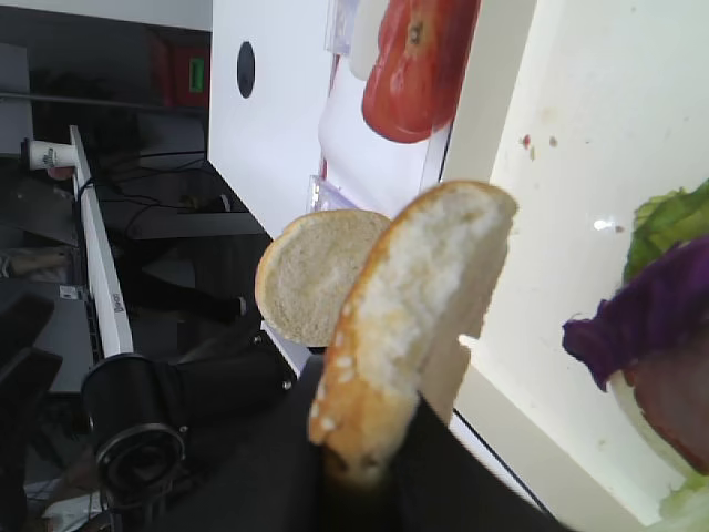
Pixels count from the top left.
Query: Please tell me whether the spot at pixel 451,82 or the spot at pixel 174,171 is farther from the camera.
Result: the spot at pixel 174,171
Query: If you measured from the camera, how much farther would the spot at pixel 185,90 be than the spot at pixel 637,367? (in inches) A rough figure will do.
Result: 55in
Query: If you measured straight from the spot at pixel 224,361 to the spot at pixel 250,247 with a ruler, what would you get? (in inches) A rough figure will do.
Result: 82in
Query: Let me know the depth of the spot at pixel 224,361. (in inches) A rough figure will do.
Result: 18in
